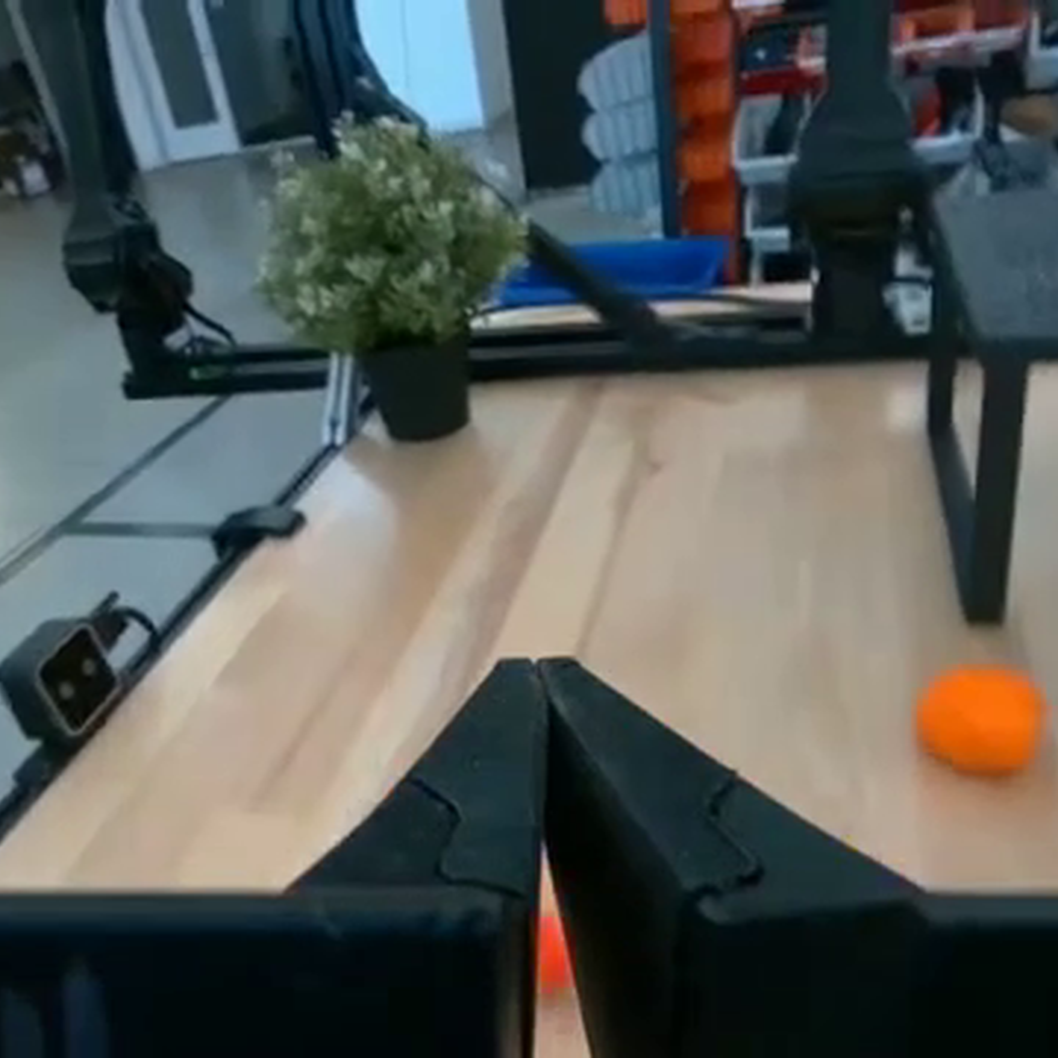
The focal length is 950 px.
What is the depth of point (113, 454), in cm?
315.3
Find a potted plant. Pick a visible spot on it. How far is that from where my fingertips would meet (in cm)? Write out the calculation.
Where the fingertips would meet: pixel (530, 696), depth ≈ 10.9 cm
Potted plant: pixel (398, 239), depth ≈ 59.2 cm
Forward = object depth - fingertip depth = 59.2 - 10.9 = 48.3 cm
Right of the fingertips ≈ -3.6 cm
Down from the fingertips ≈ -20.2 cm
Total distance = √(forward² + right² + down²) = √(48.3² + (-3.6)² + (-20.2)²) = 52.5 cm
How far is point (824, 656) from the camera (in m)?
0.42
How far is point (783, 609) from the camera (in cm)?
45.5
